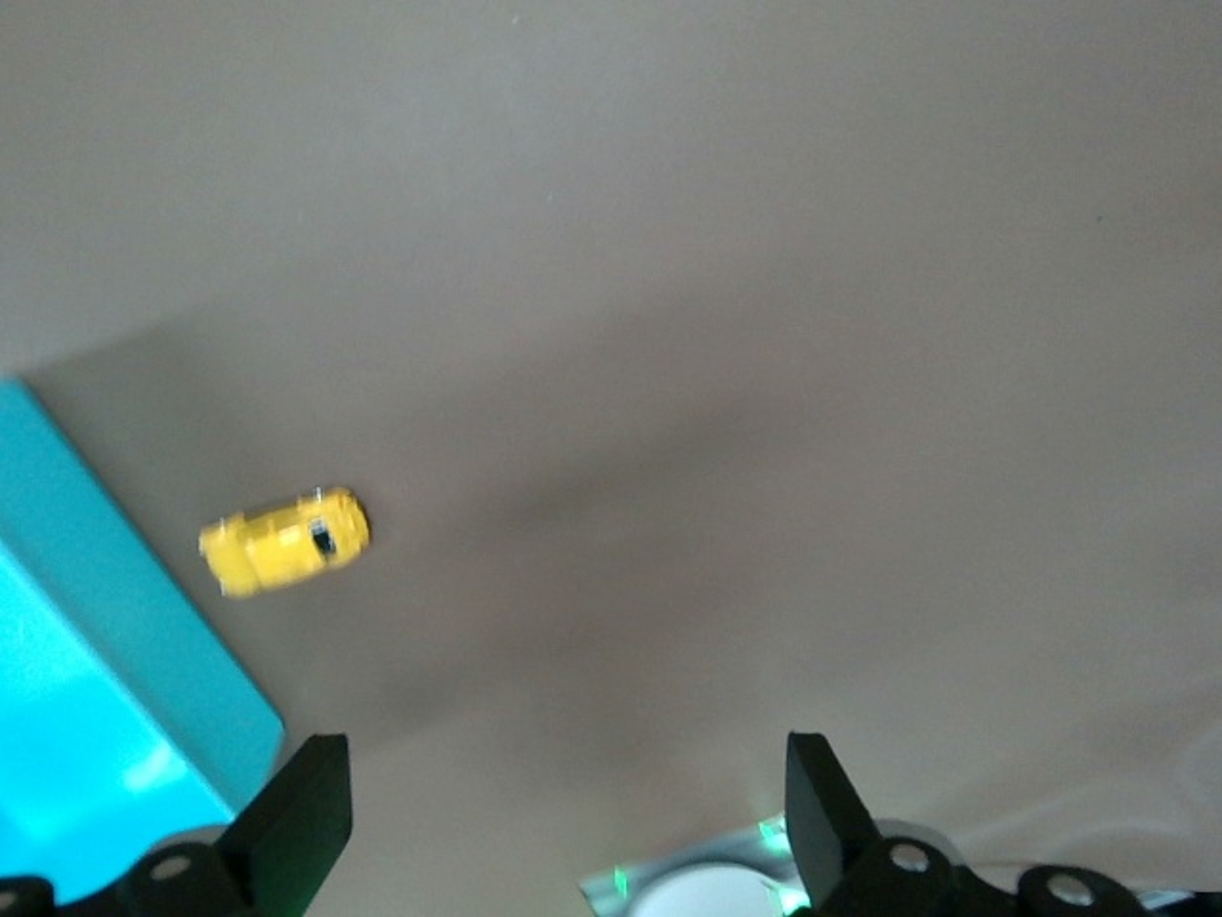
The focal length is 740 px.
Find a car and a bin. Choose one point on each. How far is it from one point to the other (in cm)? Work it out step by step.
Car: pixel (285, 541), depth ≈ 46.6 cm
Bin: pixel (138, 616), depth ≈ 44.8 cm
Offset across the image ≈ 9.4 cm
Depth offset = 46.6 − 44.8 = 1.8 cm
Straight-line distance = √(offset across the image² + depth offset²) = √(9.4² + 1.8²) = 9.6 cm
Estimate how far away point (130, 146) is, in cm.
40.6
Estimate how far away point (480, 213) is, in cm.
43.2
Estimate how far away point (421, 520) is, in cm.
49.8
